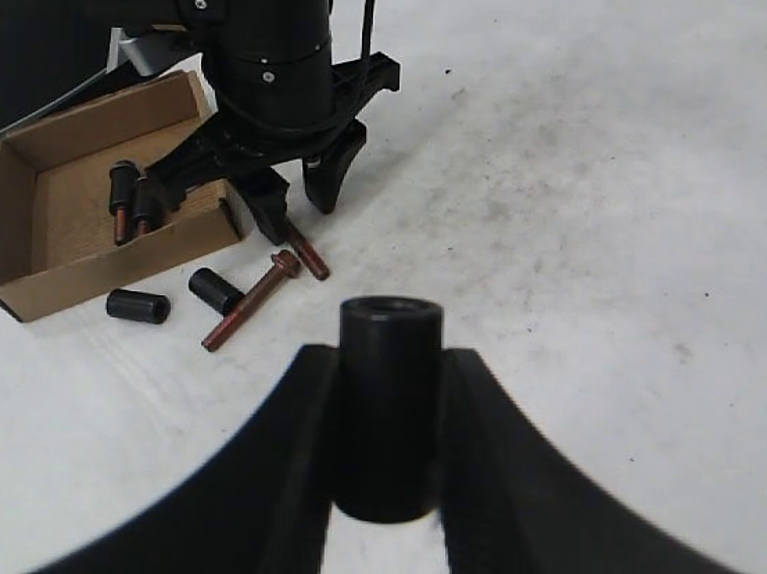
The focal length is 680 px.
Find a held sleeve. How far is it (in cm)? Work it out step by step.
Location: (389, 423)
Edges: (382, 523), (391, 297)
Apparent span = sqrt((391 - 382)^2 + (523 - 297)^2) = 226 px
True span ≈ 3.6 cm
Depth = focal length * true span / apparent span = 680 * 3.6 / 226 = 10.8 cm
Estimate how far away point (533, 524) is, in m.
0.07
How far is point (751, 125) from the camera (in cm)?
43.3
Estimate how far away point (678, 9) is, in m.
0.52
